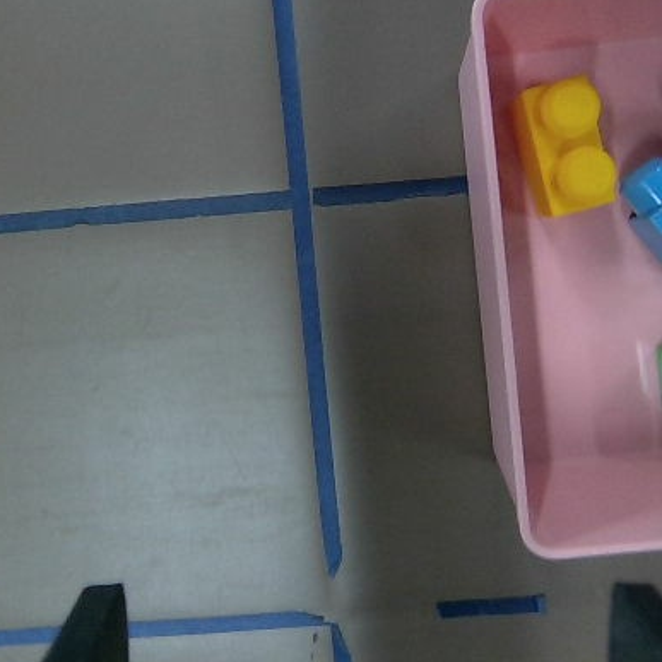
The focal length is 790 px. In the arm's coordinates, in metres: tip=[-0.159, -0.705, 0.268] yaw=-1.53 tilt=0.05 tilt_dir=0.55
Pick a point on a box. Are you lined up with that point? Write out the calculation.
Box: pixel (496, 327)
Spot straight below the gripper: (352, 382)
Error right in the image: about 0.064 m
Error up in the image: about 0.035 m
Image right, in the arm's axes = (cos(yaw), sin(yaw)) = (cos(-1.53), sin(-1.53)) = (0.041, -0.999)
Image up, in the arm's axes = (-sin(yaw), cos(yaw)) = (0.999, 0.041)
Move = error right * image right + error up * image up = 0.064 * (0.041, -0.999) + 0.035 * (0.999, 0.041) = (0.038, -0.063) m
Goal = tip + move = (-0.159, -0.705) + (0.038, -0.063) = (-0.121, -0.768) m
Distance to move = sqrt(0.038^2 + (-0.063)^2) = 0.074 m
Lined up (within 0.02 m)? 0.074 >= 0.02, so no
